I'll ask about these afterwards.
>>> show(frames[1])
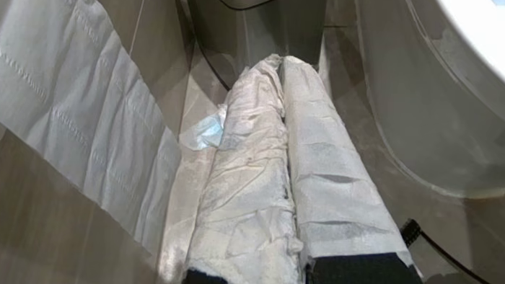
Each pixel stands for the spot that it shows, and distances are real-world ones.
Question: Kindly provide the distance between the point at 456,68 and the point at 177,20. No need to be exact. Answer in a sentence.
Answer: I'd say 50cm.

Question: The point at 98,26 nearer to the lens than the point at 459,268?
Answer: Yes

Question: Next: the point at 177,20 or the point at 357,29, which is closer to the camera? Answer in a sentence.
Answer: That's the point at 177,20.

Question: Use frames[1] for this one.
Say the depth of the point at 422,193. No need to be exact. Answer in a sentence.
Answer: It's roughly 78cm from the lens.

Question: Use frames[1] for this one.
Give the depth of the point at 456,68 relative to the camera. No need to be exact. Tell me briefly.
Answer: Depth: 43cm.

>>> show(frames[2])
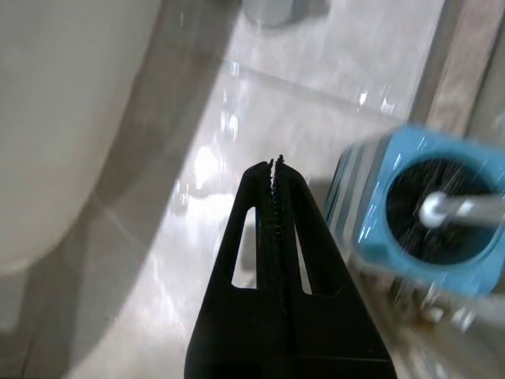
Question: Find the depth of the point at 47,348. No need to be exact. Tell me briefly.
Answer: Looks like 44cm.

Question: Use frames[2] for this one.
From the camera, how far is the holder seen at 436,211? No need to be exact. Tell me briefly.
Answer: Estimated at 26cm.

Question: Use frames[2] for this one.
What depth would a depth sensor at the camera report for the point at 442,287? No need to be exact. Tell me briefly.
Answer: Roughly 27cm from the viewpoint.

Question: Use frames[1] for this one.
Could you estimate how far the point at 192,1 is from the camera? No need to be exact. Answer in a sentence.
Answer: It's about 72cm away.

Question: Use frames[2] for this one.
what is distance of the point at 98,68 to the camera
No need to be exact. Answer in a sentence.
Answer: The depth is 33cm.

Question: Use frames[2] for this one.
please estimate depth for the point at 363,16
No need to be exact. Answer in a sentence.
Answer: That's 43cm.

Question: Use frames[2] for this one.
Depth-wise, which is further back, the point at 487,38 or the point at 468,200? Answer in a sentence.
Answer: It's the point at 487,38.

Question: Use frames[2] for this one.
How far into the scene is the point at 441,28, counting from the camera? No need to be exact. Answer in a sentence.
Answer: It's 42cm away.

